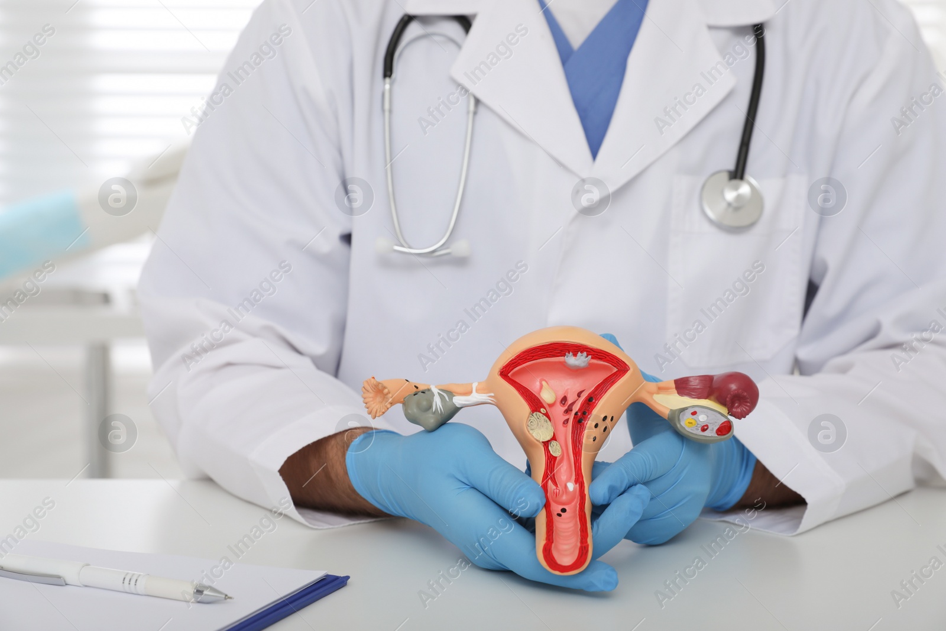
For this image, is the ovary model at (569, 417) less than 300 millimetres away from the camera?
No.
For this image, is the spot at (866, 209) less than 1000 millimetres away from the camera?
Yes.
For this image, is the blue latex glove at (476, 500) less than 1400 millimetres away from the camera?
Yes.
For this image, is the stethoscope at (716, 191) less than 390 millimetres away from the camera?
No.
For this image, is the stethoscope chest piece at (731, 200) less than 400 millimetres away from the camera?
No.
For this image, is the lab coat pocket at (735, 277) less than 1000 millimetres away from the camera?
Yes.
